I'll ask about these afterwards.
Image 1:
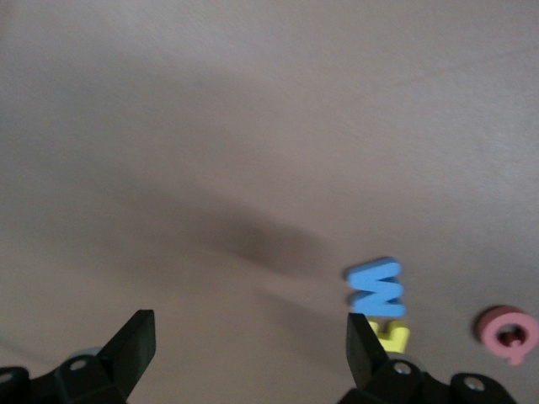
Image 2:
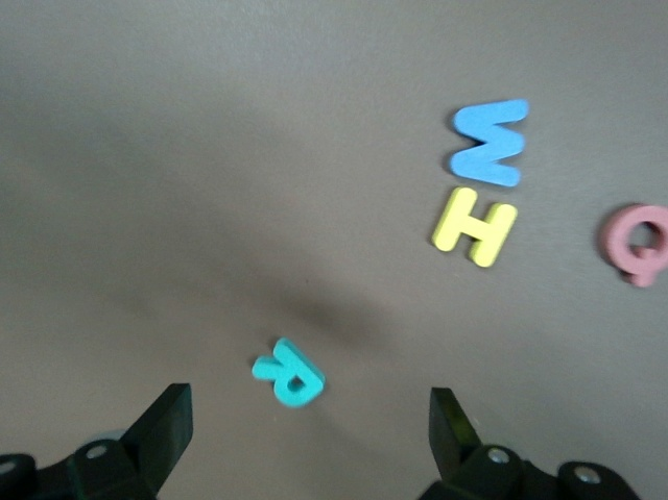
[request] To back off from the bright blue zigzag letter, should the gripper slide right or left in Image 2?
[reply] Left.
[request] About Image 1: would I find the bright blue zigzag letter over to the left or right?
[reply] Right.
